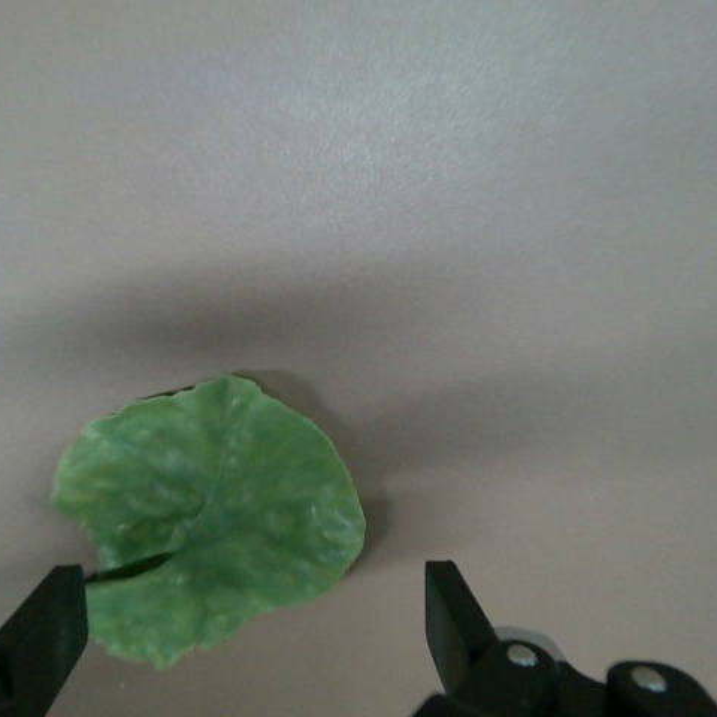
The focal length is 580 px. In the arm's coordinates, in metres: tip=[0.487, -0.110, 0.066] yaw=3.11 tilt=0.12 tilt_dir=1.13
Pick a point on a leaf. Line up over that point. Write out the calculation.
Leaf: at (212, 481)
Spot straight below the gripper: (273, 476)
Gap right in the image ≈ -0.025 m
Gap up in the image ≈ -0.003 m
Image right, in the arm's axes = (cos(yaw), sin(yaw)) = (cos(3.11), sin(3.11)) = (-1.000, 0.032)
Image up, in the arm's axes = (-sin(yaw), cos(yaw)) = (-0.032, -1.000)
Move = gap right · image right + gap up · image up = -0.025 · (-1.000, 0.032) + (-0.003) · (-0.032, -1.000) = (0.025, 0.002) m
Target = tip + move = (0.487, -0.110) + (0.025, 0.002) = (0.512, -0.108) m
Distance to move = √(0.025² + 0.002²) = 0.025 m
Lined up already (within 0.02 m)? 0.025 ≥ 0.02, so no
